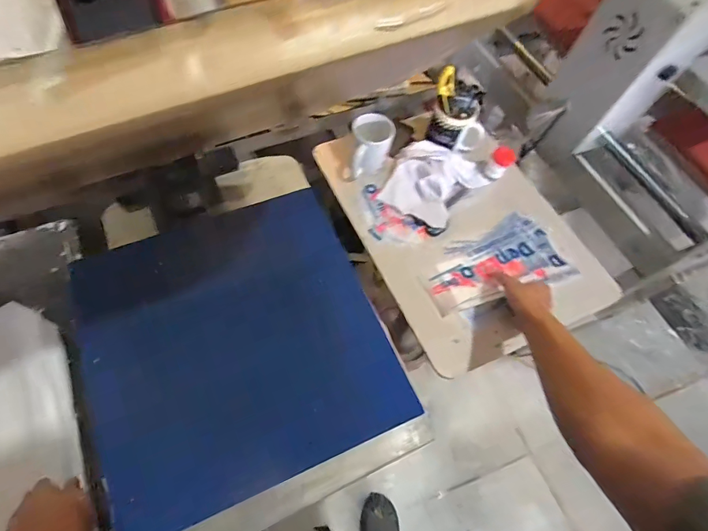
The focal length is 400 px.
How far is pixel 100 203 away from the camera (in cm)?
69.7

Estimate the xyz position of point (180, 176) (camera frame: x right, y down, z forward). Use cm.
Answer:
(-30.2, -15.4, 66.3)

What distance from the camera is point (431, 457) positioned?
1.310 metres

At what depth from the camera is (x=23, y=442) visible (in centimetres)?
50.4

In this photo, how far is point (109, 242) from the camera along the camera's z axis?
680 mm

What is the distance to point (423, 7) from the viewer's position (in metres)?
0.185

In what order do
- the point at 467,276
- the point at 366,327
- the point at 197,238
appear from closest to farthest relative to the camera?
the point at 366,327 < the point at 197,238 < the point at 467,276

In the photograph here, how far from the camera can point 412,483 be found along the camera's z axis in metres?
1.267

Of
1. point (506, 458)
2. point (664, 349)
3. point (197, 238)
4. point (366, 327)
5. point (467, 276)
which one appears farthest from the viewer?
point (664, 349)

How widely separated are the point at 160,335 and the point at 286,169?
0.410 m

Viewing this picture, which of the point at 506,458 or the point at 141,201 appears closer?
the point at 141,201

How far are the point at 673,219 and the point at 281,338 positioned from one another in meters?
0.815

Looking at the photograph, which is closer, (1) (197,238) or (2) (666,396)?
(1) (197,238)

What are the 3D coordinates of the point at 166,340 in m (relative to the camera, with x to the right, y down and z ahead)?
(-0.297, 0.117, 0.602)

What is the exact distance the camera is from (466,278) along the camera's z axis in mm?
756

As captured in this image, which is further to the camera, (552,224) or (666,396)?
(666,396)

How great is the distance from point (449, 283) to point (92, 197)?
2.215 feet

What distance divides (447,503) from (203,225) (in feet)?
3.684

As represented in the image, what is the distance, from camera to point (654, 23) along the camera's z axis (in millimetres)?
778

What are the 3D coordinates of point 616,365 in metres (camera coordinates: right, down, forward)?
(0.916, 0.353, 1.527)

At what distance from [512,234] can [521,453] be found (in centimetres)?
88.9

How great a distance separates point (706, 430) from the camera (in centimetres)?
147.4

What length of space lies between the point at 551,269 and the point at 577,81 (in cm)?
44.7
